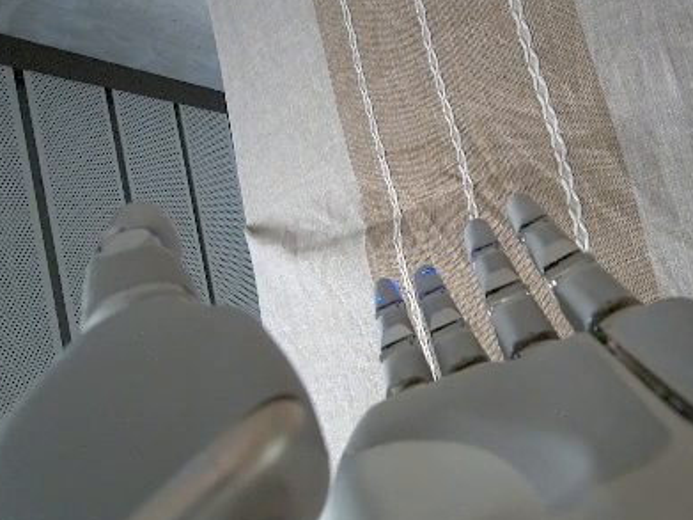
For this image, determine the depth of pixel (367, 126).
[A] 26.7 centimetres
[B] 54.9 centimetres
B
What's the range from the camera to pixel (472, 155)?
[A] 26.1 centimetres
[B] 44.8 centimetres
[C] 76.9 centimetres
B
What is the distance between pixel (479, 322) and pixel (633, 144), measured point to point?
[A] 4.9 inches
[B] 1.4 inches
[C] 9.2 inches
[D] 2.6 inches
C
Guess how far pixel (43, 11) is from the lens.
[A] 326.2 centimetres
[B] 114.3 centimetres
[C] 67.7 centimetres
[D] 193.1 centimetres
B
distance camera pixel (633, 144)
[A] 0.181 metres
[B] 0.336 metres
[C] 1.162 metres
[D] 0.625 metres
B
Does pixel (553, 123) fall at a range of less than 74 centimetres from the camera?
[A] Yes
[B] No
A
